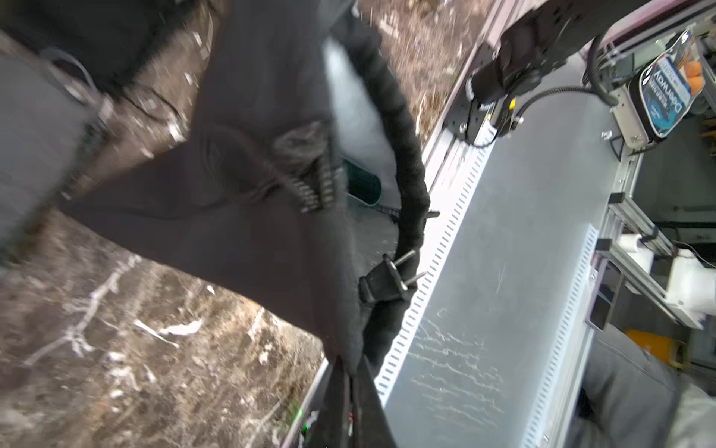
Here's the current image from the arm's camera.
0.6 metres — is pixel (135, 274) closer than that to the camera? True or false? True
In this image, is pixel (630, 354) over 0.4 metres away from the camera? True or false? True
Which is farther away in this picture, pixel (85, 414) or pixel (571, 114)? pixel (571, 114)
Estimate the distance from the camera to pixel (242, 345). (in m) Number only. 0.336
Let me know whether pixel (446, 207) is farther from the camera than 0.7 metres. True or false? False
Estimate how far from the lens pixel (621, 123) is. (in m) Number only. 0.640
What is the direct line distance between pixel (242, 345) and pixel (621, 123)? (in m) Number only. 0.977
